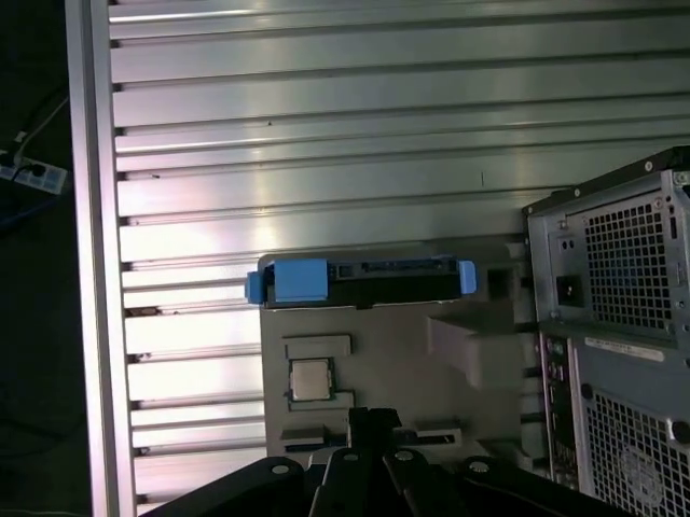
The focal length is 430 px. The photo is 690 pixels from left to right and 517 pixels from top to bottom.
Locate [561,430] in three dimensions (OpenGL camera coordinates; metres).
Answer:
(0.175, -0.134, -0.339)

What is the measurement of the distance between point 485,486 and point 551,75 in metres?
0.40

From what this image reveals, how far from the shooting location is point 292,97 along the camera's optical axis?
38.2 centimetres

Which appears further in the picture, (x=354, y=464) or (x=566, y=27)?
(x=566, y=27)

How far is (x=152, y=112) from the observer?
0.38 m

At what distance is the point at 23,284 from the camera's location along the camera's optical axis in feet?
3.86

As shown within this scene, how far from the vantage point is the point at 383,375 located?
363 mm

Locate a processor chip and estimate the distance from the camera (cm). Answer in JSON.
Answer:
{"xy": [309, 379], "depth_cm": 35.3}

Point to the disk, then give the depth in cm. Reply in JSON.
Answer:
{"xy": [361, 280], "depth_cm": 21.9}

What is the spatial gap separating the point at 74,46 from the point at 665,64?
53.6 cm

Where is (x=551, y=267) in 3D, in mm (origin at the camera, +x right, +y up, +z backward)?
(178, -4, -363)

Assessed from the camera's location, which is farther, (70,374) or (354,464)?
(70,374)

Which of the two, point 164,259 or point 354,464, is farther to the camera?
point 164,259

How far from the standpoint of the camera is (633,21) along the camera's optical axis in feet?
1.29

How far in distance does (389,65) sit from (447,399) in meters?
0.30

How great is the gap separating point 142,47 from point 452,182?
303mm

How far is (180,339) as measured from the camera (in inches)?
14.56

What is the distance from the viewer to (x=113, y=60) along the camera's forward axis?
378 millimetres

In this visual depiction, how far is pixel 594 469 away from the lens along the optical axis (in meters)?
0.30
